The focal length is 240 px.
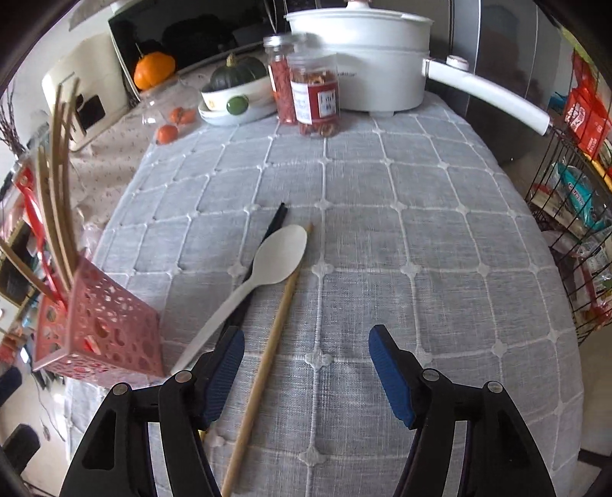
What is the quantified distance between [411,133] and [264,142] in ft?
0.668

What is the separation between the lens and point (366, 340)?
154 mm

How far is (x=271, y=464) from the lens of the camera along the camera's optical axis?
11.6cm

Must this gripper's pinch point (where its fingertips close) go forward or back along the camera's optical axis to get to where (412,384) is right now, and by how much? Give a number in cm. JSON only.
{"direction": "back", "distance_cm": 6.0}

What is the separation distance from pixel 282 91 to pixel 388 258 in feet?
0.859

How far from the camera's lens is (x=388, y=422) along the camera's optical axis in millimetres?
123

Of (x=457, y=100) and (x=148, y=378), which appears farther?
(x=457, y=100)

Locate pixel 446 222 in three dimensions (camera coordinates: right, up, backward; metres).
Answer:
(0.130, 0.044, -0.191)

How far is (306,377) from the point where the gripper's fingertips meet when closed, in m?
0.040

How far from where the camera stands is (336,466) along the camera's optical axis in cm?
11.2

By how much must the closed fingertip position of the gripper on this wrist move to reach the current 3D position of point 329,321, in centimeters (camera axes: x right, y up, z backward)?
(1.4, -0.1, -3.4)

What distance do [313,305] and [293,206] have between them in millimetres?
102

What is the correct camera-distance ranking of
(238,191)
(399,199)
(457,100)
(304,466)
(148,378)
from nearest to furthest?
(304,466) → (148,378) → (399,199) → (238,191) → (457,100)

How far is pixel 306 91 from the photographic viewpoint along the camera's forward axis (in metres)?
0.213

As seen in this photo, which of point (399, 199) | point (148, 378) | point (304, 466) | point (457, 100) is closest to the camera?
point (304, 466)

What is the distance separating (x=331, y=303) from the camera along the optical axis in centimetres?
17.0

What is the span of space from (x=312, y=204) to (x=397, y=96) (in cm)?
22.9

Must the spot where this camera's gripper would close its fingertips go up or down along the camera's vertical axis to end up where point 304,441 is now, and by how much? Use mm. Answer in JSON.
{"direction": "down", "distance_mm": 76}

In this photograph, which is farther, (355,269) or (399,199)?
(399,199)

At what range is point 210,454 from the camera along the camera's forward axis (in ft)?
0.396

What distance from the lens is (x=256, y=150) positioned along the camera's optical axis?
0.279m

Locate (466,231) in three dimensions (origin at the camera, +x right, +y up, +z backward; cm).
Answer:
(14.9, 3.6, -18.3)

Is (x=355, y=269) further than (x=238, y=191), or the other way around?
(x=238, y=191)

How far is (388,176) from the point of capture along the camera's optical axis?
0.744 ft

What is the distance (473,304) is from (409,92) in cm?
30.8

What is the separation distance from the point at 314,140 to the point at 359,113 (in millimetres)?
100

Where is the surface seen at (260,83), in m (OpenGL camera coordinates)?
(-0.068, 0.269, -0.258)
